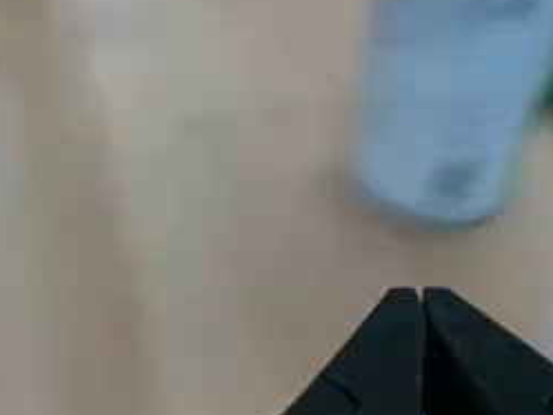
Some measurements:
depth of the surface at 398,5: 33.0 centimetres.
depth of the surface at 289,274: 38.3 centimetres.
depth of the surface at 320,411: 6.7 centimetres.
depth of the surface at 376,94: 37.2 centimetres.
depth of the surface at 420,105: 35.2 centimetres.
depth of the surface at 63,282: 37.3 centimetres.
